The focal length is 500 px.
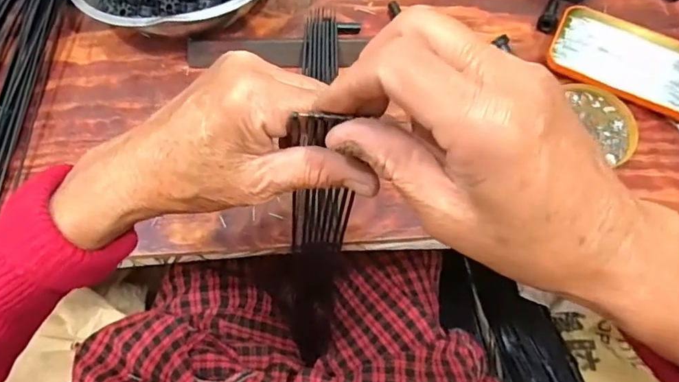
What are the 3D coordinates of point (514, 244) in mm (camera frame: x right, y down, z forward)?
(63, 18, 193)

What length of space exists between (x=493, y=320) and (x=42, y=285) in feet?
3.41

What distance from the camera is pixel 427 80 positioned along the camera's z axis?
180mm

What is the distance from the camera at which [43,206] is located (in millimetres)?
233

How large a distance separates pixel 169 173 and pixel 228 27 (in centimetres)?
30.6

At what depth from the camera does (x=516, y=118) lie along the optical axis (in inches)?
6.84

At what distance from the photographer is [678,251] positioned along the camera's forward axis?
20.4 cm

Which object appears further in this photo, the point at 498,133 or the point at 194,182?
the point at 194,182

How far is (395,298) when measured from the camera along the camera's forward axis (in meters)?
0.62

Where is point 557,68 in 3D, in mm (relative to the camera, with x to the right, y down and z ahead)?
(205, -119, 490)

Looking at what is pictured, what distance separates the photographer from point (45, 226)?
22.6cm

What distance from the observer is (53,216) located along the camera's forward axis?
0.765 feet

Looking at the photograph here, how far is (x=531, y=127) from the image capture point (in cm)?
17.6

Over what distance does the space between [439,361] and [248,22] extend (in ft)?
1.38

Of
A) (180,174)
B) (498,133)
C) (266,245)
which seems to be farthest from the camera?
(266,245)

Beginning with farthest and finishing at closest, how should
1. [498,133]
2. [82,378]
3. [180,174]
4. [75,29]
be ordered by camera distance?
[82,378] > [75,29] > [180,174] > [498,133]

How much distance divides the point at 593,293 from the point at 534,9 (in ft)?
1.33

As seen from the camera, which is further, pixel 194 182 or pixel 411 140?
pixel 194 182

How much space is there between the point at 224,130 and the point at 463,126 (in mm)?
106

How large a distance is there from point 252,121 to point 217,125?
1.6 cm

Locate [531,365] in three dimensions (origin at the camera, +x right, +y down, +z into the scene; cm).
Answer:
(38.0, 34.7, 110.0)

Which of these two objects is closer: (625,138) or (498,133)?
(498,133)

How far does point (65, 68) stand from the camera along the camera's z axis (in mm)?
472
